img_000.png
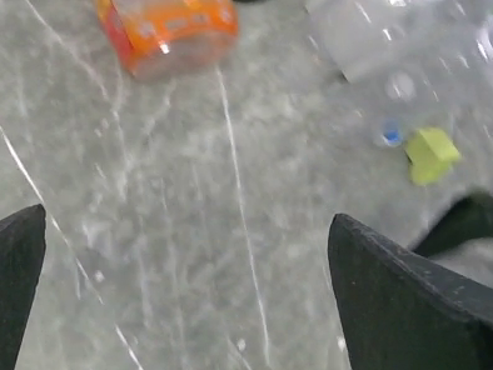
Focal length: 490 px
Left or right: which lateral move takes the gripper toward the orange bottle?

left

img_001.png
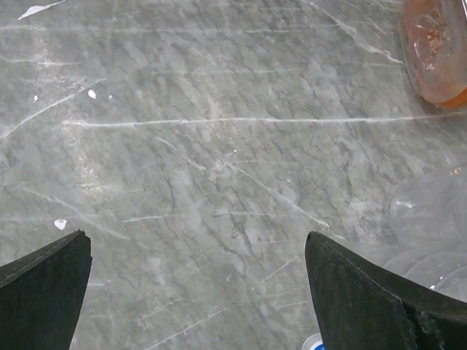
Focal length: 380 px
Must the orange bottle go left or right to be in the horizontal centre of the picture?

left

